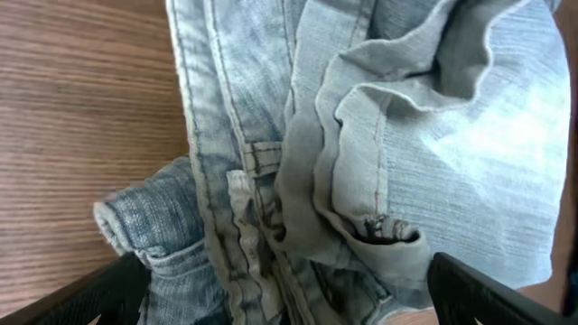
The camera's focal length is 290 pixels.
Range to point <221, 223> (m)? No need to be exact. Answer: 0.11
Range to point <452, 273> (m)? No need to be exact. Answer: 0.08
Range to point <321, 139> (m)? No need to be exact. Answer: 0.12
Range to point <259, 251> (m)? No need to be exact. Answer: 0.11
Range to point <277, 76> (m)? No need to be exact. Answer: 0.13
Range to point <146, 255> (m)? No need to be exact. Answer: 0.10
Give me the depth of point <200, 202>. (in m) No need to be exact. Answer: 0.11
